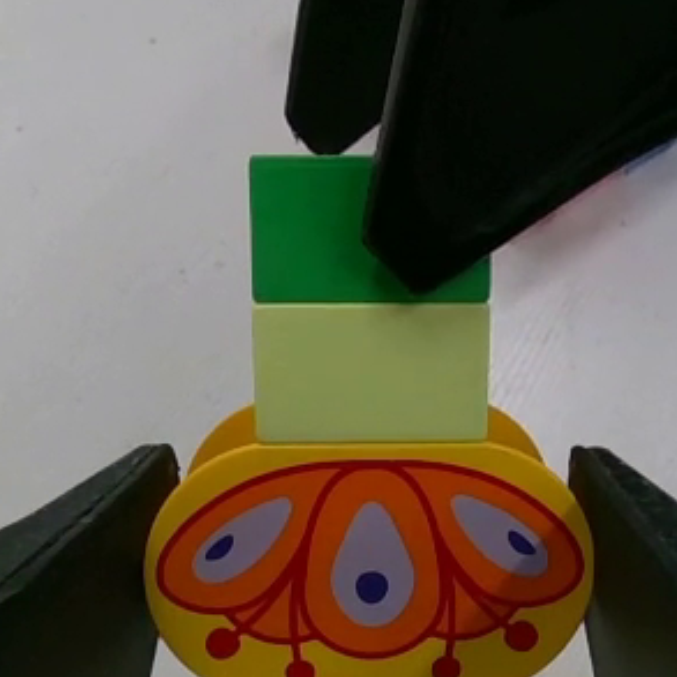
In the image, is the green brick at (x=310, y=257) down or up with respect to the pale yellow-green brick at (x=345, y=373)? up
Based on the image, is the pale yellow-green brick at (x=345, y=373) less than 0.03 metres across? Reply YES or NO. YES
